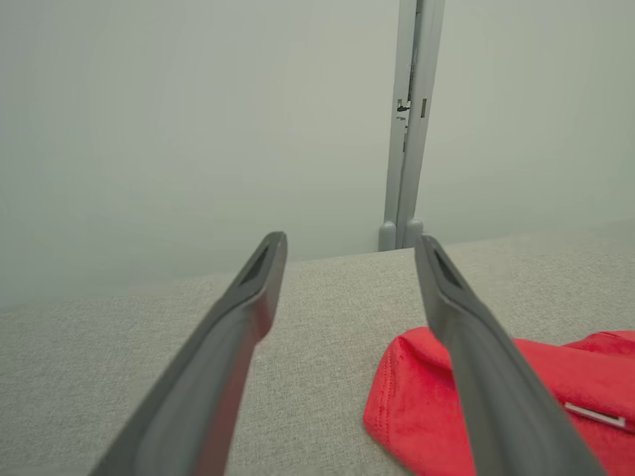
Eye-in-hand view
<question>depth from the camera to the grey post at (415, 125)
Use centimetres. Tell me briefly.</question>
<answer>The grey post at (415, 125) sits 59.3 centimetres from the camera.</answer>
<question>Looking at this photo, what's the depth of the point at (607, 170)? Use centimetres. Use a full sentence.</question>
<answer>In camera coordinates, the point at (607, 170) has a depth of 70.1 centimetres.</answer>
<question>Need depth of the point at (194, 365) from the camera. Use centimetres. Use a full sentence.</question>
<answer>Measured from the camera, the point at (194, 365) is 6.6 centimetres away.</answer>
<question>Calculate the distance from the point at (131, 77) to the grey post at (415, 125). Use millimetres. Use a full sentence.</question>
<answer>Between the point at (131, 77) and the grey post at (415, 125), the distance is 475 millimetres.</answer>
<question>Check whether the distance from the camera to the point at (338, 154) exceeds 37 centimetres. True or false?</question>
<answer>True</answer>
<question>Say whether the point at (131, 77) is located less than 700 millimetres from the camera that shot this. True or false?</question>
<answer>True</answer>
